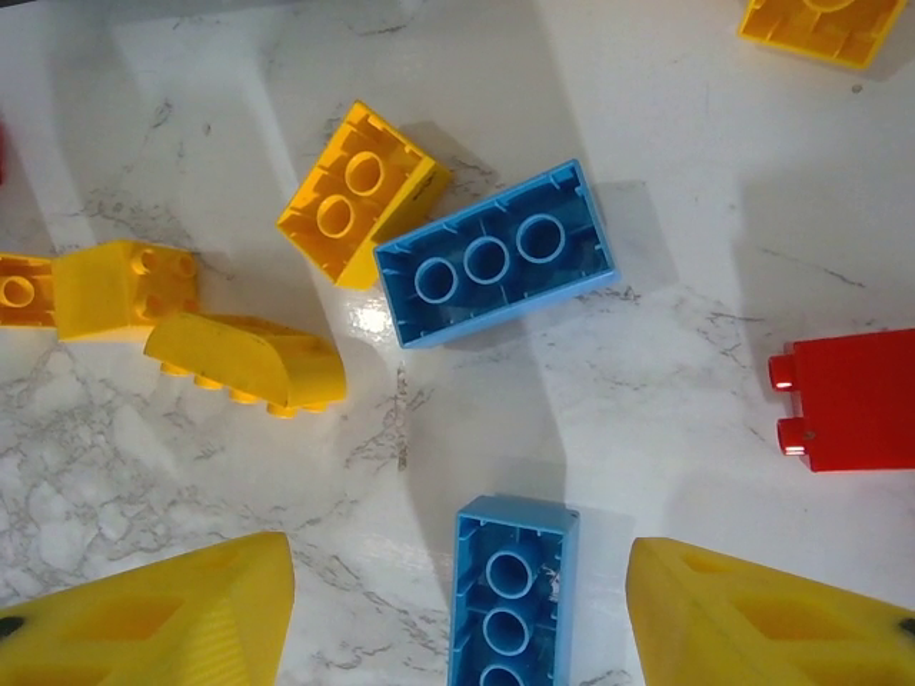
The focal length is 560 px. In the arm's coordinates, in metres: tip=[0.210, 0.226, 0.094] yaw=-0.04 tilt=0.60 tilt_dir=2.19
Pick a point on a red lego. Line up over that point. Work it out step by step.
Red lego: at (852, 399)
Going straight down, the gripper lands at: (567, 475)
Offset right in the image ≈ 0.069 m
Offset up in the image ≈ 0.026 m
Image right, in the arm's axes = (cos(yaw), sin(yaw)) = (cos(-0.04), sin(-0.04)) = (0.999, -0.040)
Image up, in the arm's axes = (-sin(yaw), cos(yaw)) = (0.040, 0.999)
Move = offset right × image right + offset up × image up = 0.069 × (0.999, -0.040) + 0.026 × (0.040, 0.999) = (0.070, 0.023) m
Target = tip + move = (0.210, 0.226) + (0.070, 0.023) = (0.280, 0.249) m
Length of the move = √(0.070² + 0.023²) = 0.074 m
Lined up before moving (within 0.02 m)? 0.074 ≥ 0.02, so no
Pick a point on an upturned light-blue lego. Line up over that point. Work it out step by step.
Upturned light-blue lego: at (512, 593)
Going straight down, the gripper lands at: (567, 475)
Offset right in the image ≈ -0.011 m
Offset up in the image ≈ -0.028 m
Image right, in the arm's axes = (cos(yaw), sin(yaw)) = (cos(-0.04), sin(-0.04)) = (0.999, -0.040)
Image up, in the arm's axes = (-sin(yaw), cos(yaw)) = (0.040, 0.999)
Move = offset right × image right + offset up × image up = -0.011 × (0.999, -0.040) + (-0.028) × (0.040, 0.999) = (-0.012, -0.028) m
Target = tip + move = (0.210, 0.226) + (-0.012, -0.028) = (0.198, 0.198) m
Length of the move = √((-0.012)² + (-0.028)²) = 0.030 m
Lined up before moving (within 0.02 m)? 0.030 ≥ 0.02, so no
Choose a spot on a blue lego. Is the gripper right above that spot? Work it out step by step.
Blue lego: at (493, 253)
Going straight down, the gripper lands at: (567, 475)
Offset right in the image ≈ -0.018 m
Offset up in the image ≈ 0.065 m
Image right, in the arm's axes = (cos(yaw), sin(yaw)) = (cos(-0.04), sin(-0.04)) = (0.999, -0.040)
Image up, in the arm's axes = (-sin(yaw), cos(yaw)) = (0.040, 0.999)
Move = offset right × image right + offset up × image up = -0.018 × (0.999, -0.040) + 0.065 × (0.040, 0.999) = (-0.015, 0.066) m
Target = tip + move = (0.210, 0.226) + (-0.015, 0.066) = (0.195, 0.292) m
Length of the move = √((-0.015)² + 0.066²) = 0.068 m
Lined up (within 0.02 m)? 0.068 ≥ 0.02, so no
